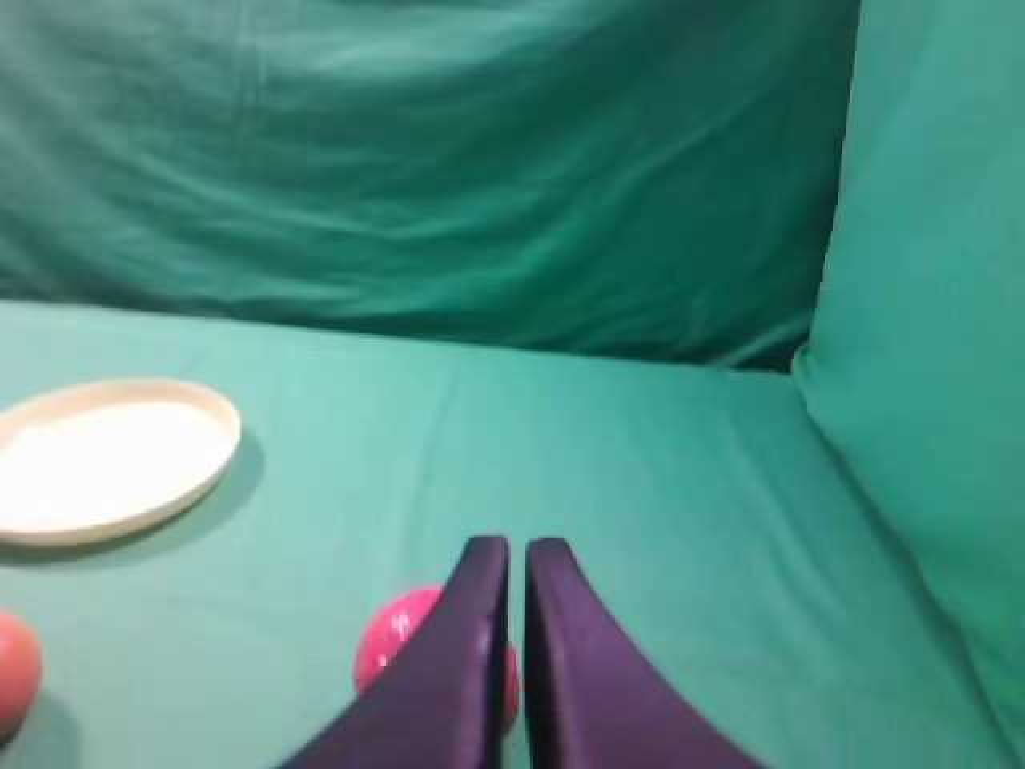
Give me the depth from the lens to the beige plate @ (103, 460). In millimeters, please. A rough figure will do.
476 mm
